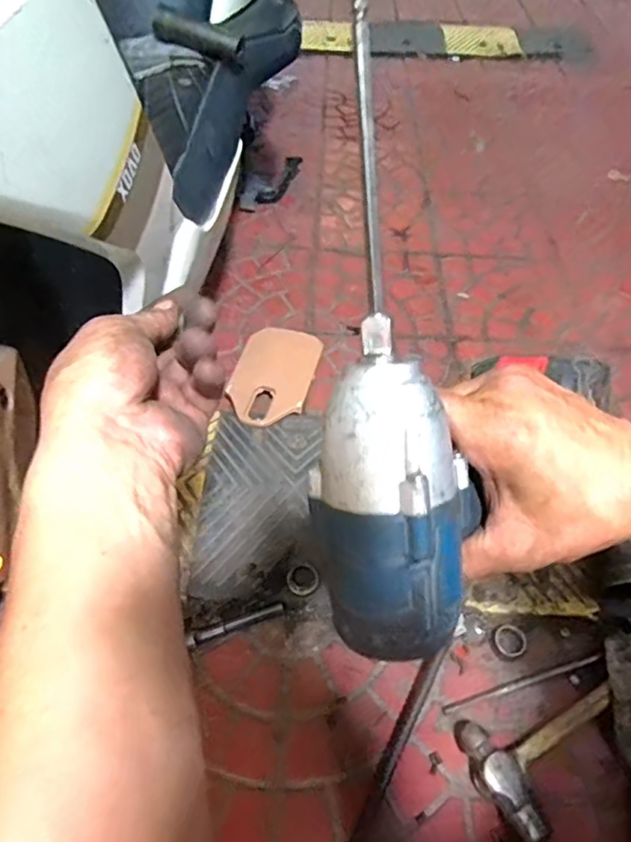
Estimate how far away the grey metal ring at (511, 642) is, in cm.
67.0
